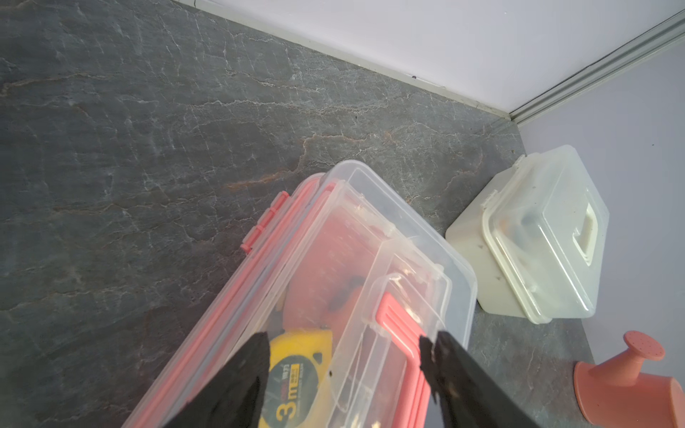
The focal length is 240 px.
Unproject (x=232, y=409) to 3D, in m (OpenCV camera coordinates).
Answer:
(-0.032, 0.053, 0.068)

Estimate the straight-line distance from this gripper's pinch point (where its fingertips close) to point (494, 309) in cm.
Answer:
34.4

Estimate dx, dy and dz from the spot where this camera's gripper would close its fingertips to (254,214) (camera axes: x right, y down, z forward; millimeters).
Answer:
(-90, -47, 142)

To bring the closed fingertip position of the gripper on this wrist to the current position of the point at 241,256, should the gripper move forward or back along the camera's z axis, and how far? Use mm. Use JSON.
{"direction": "forward", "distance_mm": 126}

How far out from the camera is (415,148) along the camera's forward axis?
390mm

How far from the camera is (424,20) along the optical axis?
36.8 centimetres

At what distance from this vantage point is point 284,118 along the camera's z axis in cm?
28.2

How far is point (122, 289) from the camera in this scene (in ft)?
0.578

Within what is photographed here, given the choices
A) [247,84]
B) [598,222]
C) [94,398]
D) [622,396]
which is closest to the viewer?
[94,398]

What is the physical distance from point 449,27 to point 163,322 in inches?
20.27

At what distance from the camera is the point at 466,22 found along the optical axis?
38.6cm

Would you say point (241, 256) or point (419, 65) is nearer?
point (241, 256)

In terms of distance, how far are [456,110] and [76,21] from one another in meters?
0.539

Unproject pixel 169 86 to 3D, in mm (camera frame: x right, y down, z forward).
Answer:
(-167, -111, 228)

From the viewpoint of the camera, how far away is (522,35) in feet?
1.411

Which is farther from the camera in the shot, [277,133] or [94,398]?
[277,133]

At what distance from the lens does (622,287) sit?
49.6cm

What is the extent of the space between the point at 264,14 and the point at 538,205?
404 millimetres

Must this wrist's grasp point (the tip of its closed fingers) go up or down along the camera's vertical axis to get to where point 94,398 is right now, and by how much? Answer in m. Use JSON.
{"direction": "down", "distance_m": 0.064}

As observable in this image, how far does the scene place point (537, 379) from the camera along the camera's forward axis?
0.396m

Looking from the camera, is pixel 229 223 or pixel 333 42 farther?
pixel 333 42

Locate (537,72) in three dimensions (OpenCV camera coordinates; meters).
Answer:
(0.424, -0.287, 0.529)

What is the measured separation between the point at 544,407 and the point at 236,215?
0.539m

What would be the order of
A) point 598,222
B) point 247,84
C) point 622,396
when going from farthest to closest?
point 622,396
point 598,222
point 247,84

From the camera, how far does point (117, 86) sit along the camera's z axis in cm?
20.7

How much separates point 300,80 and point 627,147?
680 millimetres

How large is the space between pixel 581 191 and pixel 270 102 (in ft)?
1.472
